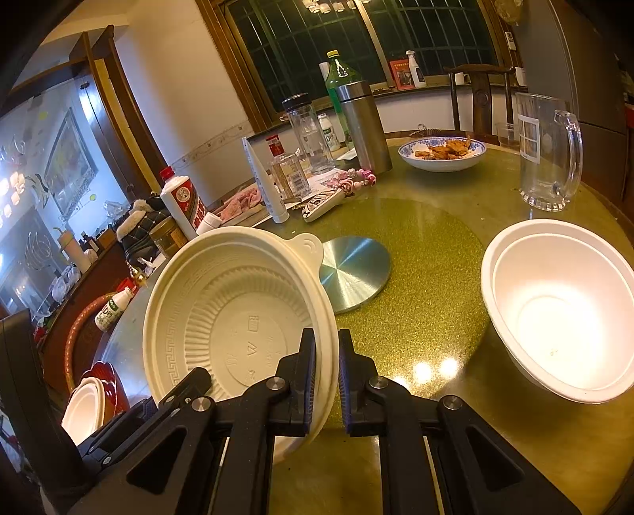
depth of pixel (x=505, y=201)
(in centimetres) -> 27.5 centimetres
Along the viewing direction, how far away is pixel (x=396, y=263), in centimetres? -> 25.8 centimetres
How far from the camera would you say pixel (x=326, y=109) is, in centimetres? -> 131.5 centimetres
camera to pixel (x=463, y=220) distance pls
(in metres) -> 0.274 metres
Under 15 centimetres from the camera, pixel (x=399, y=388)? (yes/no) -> Yes
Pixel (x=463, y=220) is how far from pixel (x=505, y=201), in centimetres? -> 9.4 centimetres
